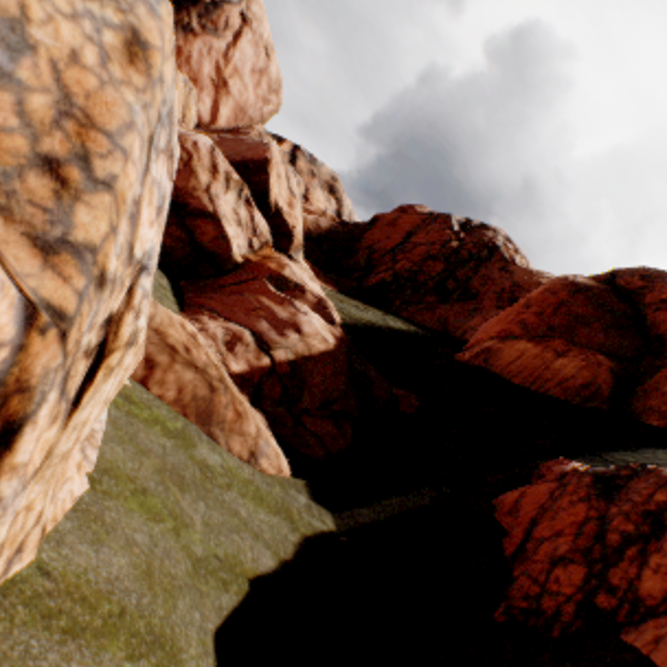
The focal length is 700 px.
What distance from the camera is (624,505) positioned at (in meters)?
15.2

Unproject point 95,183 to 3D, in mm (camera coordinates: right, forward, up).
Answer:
(-2092, 5929, 1318)

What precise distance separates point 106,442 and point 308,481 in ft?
23.7

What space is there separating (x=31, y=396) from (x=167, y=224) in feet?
68.8

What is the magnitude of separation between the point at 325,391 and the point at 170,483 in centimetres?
974

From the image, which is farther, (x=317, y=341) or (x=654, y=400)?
(x=654, y=400)

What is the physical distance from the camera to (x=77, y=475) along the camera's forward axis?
1042cm

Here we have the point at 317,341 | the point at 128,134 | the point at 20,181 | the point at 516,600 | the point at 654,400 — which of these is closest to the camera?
the point at 20,181

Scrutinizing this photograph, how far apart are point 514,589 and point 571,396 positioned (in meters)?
15.8

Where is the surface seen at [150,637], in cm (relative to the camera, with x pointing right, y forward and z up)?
(-255, 961, -416)

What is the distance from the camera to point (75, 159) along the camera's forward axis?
576cm

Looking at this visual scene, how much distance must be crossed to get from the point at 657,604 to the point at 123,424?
10614mm

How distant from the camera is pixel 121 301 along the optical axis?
7.41m

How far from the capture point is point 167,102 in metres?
7.32

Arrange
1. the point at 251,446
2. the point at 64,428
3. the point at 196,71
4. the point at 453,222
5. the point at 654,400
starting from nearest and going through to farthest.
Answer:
1. the point at 64,428
2. the point at 251,446
3. the point at 654,400
4. the point at 453,222
5. the point at 196,71

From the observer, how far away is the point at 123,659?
29.3 ft

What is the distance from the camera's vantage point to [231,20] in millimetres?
70517

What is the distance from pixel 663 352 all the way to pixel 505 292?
62.2 ft

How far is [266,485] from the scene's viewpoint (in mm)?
16719

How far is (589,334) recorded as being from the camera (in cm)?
3111

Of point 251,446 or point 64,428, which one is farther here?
point 251,446

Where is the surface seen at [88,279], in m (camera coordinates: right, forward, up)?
(-2.09, 5.79, 0.46)
